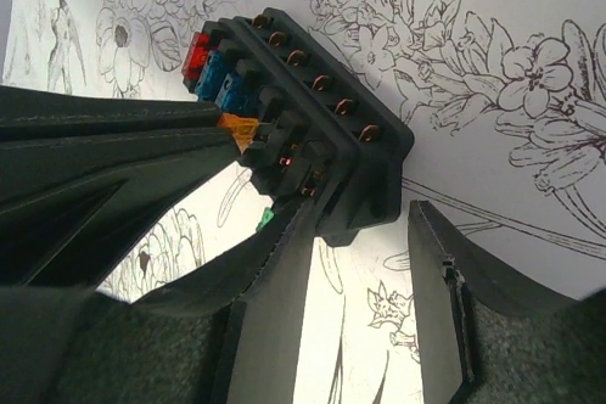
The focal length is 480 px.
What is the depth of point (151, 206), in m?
0.147
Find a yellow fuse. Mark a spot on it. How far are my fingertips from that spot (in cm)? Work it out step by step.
Where the fingertips would meet: pixel (349, 210), depth: about 14.9 cm
Yellow fuse: pixel (243, 128), depth: about 15.5 cm
Forward = object depth - fingertip depth = 15.5 - 14.9 = 0.6 cm
Right of the fingertips: about -3.4 cm
Down from the fingertips: about -2.6 cm
Straight-line distance = sqrt(forward^2 + right^2 + down^2) = sqrt(0.6^2 + (-3.4)^2 + (-2.6)^2) = 4.3 cm
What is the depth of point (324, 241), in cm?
17.9
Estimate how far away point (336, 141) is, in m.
0.149
